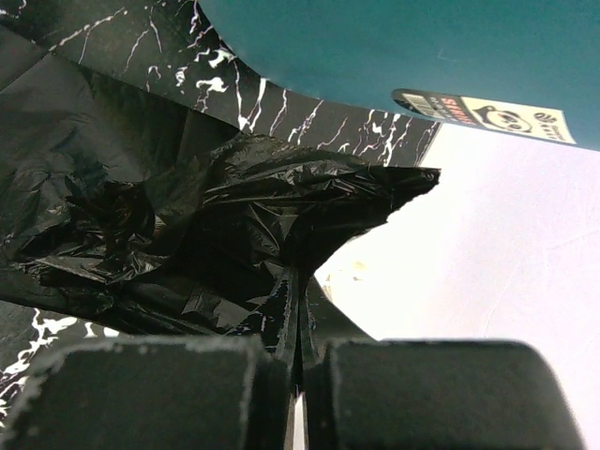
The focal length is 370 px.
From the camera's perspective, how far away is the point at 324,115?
1.103 feet

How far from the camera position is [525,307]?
391 millimetres

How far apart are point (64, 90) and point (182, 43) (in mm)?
80

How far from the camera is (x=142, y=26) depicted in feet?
0.734

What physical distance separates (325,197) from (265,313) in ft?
0.169

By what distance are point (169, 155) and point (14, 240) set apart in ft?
0.319

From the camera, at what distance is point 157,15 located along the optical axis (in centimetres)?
22.7

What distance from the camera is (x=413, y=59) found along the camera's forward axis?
0.427ft

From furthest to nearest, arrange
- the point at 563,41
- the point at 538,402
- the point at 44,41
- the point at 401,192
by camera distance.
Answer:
the point at 44,41 > the point at 401,192 > the point at 563,41 > the point at 538,402

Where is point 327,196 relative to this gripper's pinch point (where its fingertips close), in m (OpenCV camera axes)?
(0.010, -0.031, -0.019)

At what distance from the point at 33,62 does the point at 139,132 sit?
0.062 metres

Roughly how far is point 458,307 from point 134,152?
38.3 centimetres

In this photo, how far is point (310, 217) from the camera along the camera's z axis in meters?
0.133

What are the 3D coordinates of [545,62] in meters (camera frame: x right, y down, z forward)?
(0.065, -0.045, 0.098)

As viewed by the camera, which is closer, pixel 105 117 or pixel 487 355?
pixel 487 355

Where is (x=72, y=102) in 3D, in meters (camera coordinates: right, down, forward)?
(-0.129, -0.071, 0.204)

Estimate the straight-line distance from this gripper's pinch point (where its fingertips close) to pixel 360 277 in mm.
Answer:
149

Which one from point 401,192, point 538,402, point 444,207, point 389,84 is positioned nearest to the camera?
point 538,402

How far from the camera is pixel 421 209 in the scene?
49.5cm

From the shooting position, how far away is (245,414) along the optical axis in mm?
34

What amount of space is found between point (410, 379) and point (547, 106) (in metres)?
0.115

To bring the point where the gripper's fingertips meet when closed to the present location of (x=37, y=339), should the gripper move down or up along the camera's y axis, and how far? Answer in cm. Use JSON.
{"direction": "down", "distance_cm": 5.5}

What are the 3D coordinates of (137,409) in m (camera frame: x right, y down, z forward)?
(-0.014, 0.015, 0.031)

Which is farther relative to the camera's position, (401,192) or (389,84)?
(389,84)

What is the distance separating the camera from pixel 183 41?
9.50 inches

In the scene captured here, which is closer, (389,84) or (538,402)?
(538,402)

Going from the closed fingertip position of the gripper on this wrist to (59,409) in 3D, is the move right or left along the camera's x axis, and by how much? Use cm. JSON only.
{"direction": "left", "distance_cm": 1.9}
